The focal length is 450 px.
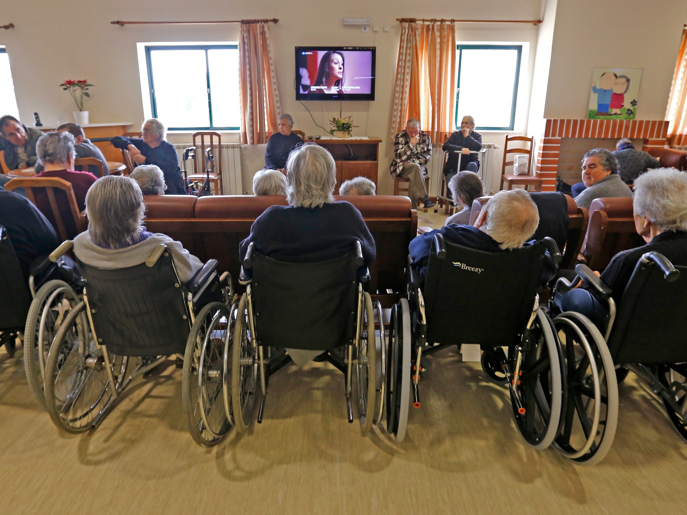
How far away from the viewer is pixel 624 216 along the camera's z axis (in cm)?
240

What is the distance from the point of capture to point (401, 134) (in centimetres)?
552

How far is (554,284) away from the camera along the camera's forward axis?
223cm

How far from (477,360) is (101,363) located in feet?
5.34

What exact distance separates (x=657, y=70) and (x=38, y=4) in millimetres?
7416

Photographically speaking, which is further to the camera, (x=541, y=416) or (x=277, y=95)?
(x=277, y=95)

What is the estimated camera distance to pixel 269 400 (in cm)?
194

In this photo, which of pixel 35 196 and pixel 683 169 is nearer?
pixel 35 196

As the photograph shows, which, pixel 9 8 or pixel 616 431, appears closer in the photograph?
pixel 616 431

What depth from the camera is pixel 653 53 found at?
17.7 ft

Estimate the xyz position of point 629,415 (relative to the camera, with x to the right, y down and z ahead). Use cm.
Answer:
(116, 64, 187)

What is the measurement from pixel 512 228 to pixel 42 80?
625 centimetres

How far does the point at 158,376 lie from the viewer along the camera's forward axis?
2086 millimetres

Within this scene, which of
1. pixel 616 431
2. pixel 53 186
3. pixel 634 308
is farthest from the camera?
pixel 53 186

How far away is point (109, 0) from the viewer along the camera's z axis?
5261 mm

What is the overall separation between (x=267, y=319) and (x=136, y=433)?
0.72 meters

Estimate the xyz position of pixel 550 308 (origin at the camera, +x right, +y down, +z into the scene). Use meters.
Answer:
(0.89, 0.22, 1.97)

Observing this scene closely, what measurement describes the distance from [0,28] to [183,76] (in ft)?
7.07

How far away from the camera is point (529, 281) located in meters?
1.55

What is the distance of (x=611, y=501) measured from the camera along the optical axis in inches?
58.2

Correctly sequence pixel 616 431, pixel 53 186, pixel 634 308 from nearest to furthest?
1. pixel 634 308
2. pixel 616 431
3. pixel 53 186

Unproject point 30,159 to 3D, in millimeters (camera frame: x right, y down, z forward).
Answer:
(-2801, -877, 3885)

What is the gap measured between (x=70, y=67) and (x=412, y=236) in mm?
5497
